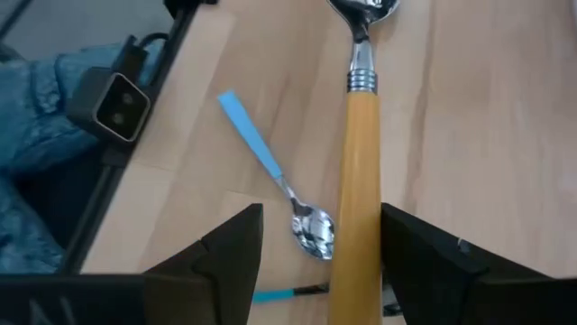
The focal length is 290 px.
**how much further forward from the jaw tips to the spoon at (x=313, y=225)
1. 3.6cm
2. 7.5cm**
2.

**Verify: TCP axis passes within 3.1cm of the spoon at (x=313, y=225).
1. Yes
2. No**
2.

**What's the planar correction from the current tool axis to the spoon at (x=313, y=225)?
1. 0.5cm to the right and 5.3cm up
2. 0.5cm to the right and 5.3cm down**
2.

